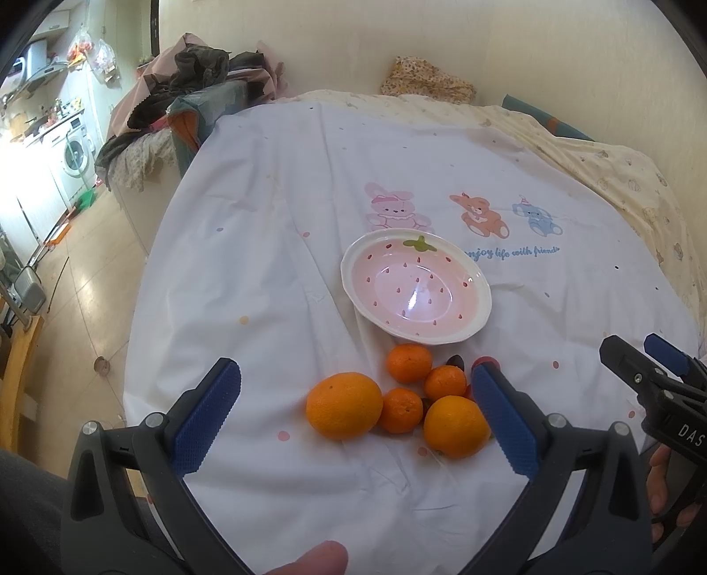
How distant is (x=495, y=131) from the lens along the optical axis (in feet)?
2.43

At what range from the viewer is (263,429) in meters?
0.20

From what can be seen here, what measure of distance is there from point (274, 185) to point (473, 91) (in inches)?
67.67

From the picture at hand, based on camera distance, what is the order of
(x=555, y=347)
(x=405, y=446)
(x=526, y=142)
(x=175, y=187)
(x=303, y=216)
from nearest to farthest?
1. (x=405, y=446)
2. (x=555, y=347)
3. (x=303, y=216)
4. (x=175, y=187)
5. (x=526, y=142)

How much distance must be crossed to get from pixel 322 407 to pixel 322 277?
171 mm

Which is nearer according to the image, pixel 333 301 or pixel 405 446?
pixel 405 446

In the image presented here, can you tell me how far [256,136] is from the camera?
52.0 centimetres

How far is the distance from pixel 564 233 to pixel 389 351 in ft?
1.64

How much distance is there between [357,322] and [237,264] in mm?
166

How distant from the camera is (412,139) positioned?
697 millimetres

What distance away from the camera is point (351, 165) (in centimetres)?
53.0

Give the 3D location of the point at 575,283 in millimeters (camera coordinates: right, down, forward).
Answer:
(390, -1, 364)

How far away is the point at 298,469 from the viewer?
0.18 m

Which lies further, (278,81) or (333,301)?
(278,81)

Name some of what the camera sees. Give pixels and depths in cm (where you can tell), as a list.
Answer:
- pink strawberry-patterned plate (479, 290): 33.9 cm
- white printed bed sheet (274, 247): 34.9 cm
- tiled floor (84, 274)

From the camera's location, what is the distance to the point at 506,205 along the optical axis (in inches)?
19.92

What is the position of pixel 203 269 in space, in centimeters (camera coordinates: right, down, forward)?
(-19.0, -1.8, 30.5)

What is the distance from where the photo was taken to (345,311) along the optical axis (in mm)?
304
